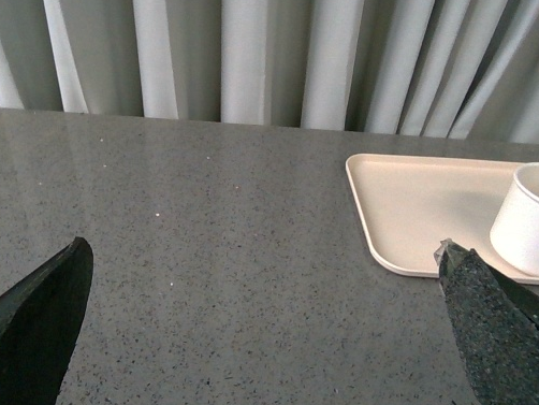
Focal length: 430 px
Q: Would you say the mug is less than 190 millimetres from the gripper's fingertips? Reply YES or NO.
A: NO
